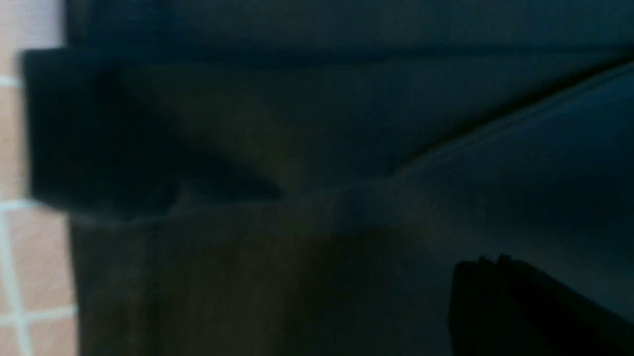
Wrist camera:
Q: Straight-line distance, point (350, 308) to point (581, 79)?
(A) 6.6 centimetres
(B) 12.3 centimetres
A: (B) 12.3 centimetres
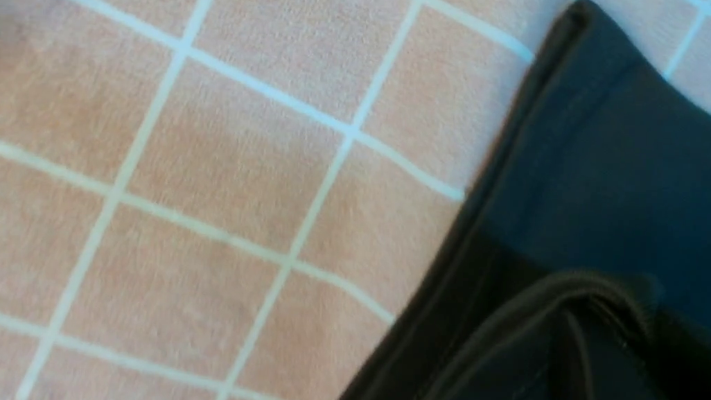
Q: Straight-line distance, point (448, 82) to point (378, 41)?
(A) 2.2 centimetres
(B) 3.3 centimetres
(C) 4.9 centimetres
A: (A) 2.2 centimetres
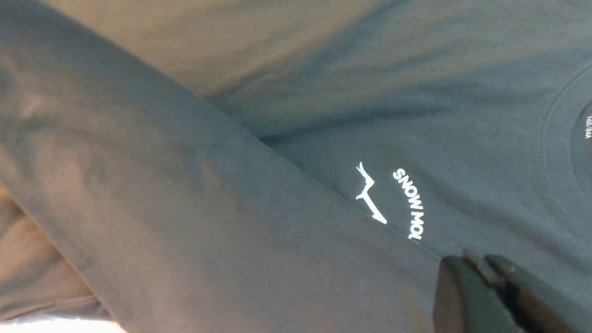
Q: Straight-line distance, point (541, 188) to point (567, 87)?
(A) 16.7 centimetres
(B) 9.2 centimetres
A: (B) 9.2 centimetres
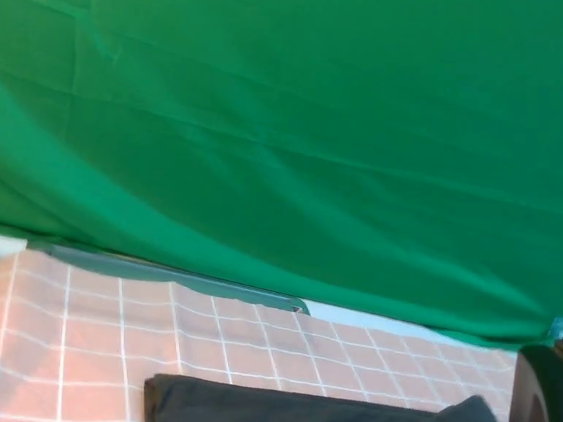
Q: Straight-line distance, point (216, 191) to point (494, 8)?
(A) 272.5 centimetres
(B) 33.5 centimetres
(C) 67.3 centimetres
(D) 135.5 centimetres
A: (B) 33.5 centimetres
